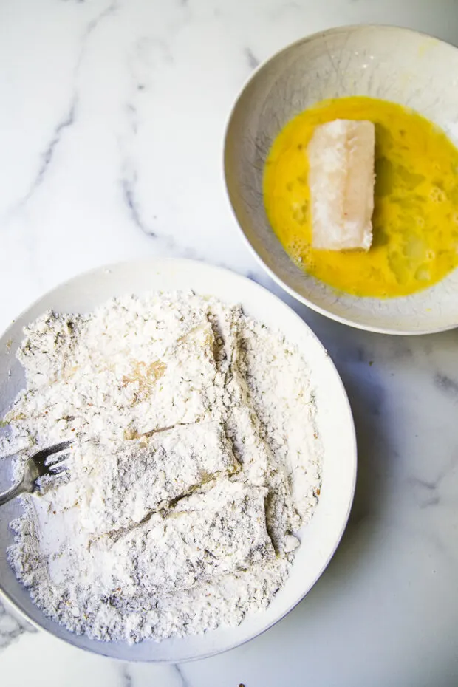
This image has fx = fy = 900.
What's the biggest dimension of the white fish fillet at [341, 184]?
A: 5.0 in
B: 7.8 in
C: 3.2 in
C
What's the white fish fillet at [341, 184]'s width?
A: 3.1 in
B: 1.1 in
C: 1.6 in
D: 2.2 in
C
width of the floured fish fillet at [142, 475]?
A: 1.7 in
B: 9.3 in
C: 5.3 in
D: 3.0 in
A
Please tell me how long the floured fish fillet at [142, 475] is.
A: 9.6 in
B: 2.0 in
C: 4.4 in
C
